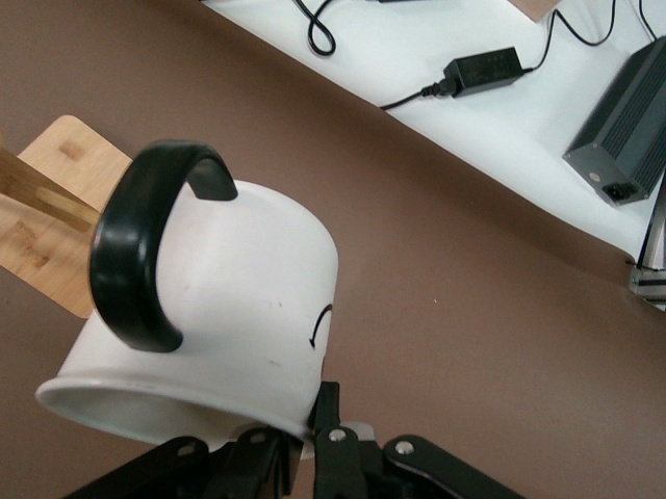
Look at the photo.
Give the depth of the cup at (203, 317) relative to the camera.

The cup at (203, 317) sits about 119 millimetres away.

Could you tell me how far apart the spot at pixel (486, 63) and the cup at (203, 317) really are?

About 593 millimetres apart.

Report the point-to-point distance between the spot at pixel (486, 245) and the spot at pixel (208, 456).

Looks like 505 millimetres.

How much is the distance from the spot at pixel (520, 140) to the spot at pixel (116, 160)?

About 549 millimetres apart.

does the spot at pixel (486, 63) exceed 900 millimetres in distance from the camera

No

The spot at pixel (486, 245) — depth?

Somewhere near 550 millimetres.

Quick check: how far is the spot at pixel (113, 331) from the spot at pixel (529, 367)?

My estimate is 570 millimetres.

At what distance from the camera does the spot at pixel (116, 160) appear?

Roughly 428 millimetres from the viewpoint.

